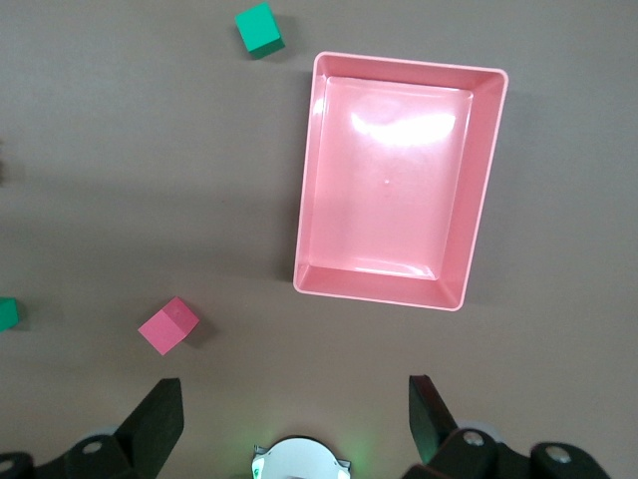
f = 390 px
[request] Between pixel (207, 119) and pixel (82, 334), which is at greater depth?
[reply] pixel (82, 334)
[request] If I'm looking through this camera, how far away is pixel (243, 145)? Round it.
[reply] around 24 in
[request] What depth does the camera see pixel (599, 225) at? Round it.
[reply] around 24 in
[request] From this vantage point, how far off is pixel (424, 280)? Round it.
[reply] around 25 in
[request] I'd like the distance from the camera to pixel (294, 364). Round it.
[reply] around 27 in
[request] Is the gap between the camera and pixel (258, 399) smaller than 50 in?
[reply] yes
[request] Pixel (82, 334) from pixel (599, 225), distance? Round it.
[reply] around 36 in
